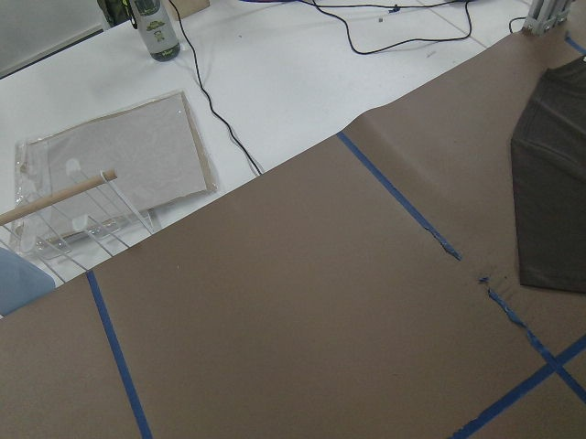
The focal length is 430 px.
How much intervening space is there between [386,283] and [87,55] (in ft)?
2.92

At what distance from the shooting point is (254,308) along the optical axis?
51.6cm

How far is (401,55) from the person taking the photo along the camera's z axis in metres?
0.86

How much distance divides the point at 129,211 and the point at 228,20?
0.55 metres

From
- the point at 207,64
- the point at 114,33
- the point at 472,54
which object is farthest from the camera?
the point at 114,33

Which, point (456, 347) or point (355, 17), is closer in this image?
point (456, 347)

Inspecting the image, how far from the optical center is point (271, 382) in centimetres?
46.9

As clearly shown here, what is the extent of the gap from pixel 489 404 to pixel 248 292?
289 mm

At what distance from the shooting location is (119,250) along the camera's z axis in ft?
2.20

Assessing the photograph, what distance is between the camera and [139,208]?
727 mm

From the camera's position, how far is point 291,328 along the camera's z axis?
49.7 centimetres

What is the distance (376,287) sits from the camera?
1.670 feet

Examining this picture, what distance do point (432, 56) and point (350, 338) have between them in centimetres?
62.9

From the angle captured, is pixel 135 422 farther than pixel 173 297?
No

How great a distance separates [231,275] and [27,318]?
27.0 cm

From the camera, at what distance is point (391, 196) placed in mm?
571

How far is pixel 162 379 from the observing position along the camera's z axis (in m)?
0.49

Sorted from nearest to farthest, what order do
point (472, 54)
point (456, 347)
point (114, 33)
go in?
point (456, 347), point (472, 54), point (114, 33)

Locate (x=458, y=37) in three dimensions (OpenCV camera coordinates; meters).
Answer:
(0.335, -0.375, 0.865)

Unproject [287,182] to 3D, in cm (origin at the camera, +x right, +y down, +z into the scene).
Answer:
(-0.9, -5.6, 60.4)

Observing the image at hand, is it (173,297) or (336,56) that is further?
(336,56)

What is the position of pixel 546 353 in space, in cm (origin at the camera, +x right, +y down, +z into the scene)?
(26.7, 13.9, 44.8)

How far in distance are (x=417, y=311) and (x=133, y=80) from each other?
2.534 ft
